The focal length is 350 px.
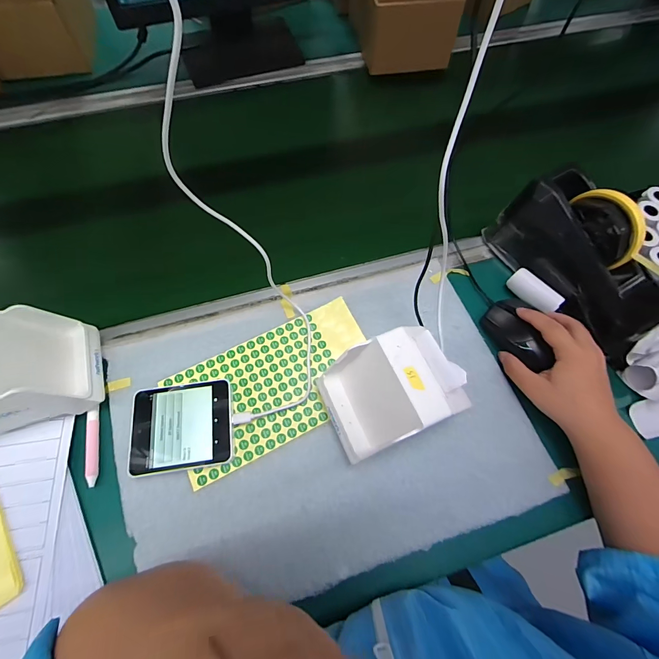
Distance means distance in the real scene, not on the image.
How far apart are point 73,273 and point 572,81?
1.217m

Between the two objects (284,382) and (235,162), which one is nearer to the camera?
(284,382)

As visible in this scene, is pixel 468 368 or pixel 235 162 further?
pixel 235 162

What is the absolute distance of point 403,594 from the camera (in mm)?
266

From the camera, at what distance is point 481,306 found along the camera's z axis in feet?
1.391

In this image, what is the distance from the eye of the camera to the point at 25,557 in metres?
0.303

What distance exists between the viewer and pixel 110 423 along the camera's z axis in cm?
36.2

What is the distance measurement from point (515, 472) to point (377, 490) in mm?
141

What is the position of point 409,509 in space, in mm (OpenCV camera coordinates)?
(76, 172, 333)

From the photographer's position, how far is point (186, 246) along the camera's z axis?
0.714 meters

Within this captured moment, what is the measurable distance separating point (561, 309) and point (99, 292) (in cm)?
74.5

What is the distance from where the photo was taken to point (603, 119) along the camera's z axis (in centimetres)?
88.5

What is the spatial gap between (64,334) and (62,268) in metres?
0.366

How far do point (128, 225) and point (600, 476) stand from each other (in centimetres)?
78.6

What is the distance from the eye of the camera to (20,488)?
32.8cm

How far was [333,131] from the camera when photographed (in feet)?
2.662

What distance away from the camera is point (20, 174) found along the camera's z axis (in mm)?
584

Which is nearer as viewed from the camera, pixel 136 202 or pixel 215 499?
pixel 215 499

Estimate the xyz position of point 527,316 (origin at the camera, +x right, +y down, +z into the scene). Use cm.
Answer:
(21.0, -1.4, 37.3)

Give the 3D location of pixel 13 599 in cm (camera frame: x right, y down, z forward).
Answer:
(-26.0, 22.2, 28.8)

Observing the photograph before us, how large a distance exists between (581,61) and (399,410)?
1069mm
